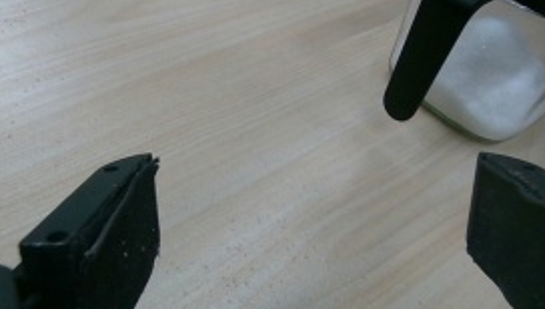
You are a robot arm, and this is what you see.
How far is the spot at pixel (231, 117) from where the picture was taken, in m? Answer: About 0.200 m.
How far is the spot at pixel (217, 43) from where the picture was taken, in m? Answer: About 0.235 m.
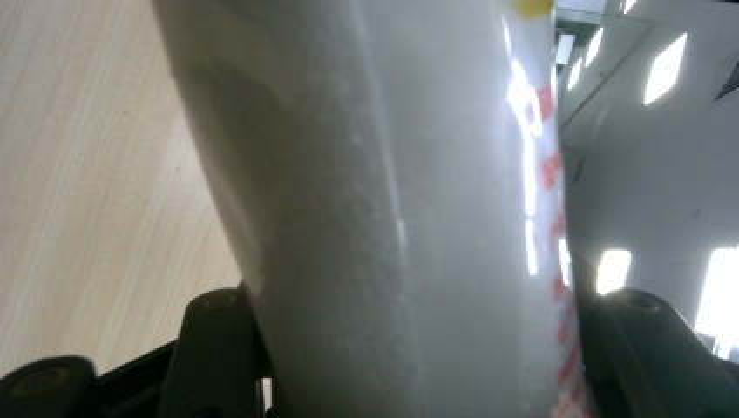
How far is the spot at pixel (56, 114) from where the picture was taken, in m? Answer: About 0.158 m.
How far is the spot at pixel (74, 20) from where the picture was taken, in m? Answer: About 0.154 m.
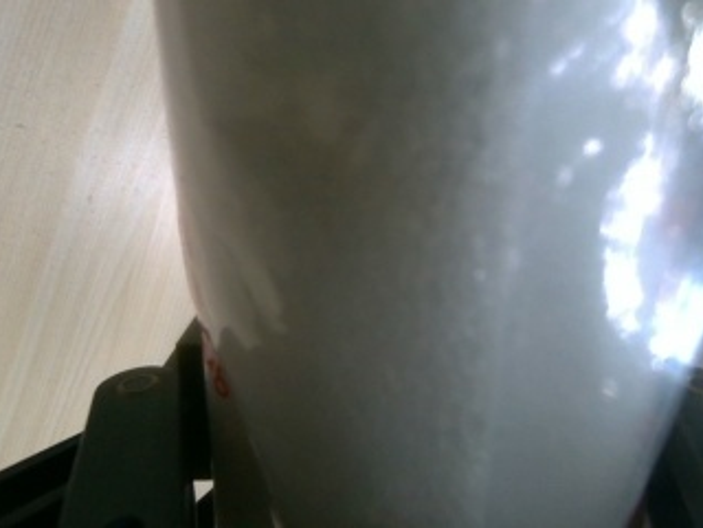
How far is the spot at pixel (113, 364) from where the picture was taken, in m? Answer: About 0.286 m.
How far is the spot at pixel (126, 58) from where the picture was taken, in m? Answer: About 0.222 m.
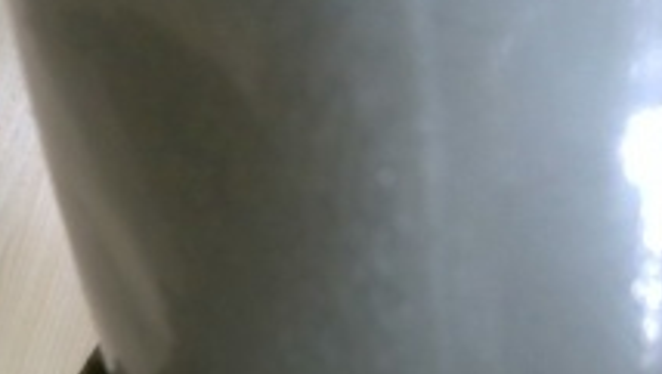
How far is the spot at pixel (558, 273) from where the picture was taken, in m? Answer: About 0.061 m.
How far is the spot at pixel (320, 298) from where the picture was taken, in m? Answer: About 0.058 m.
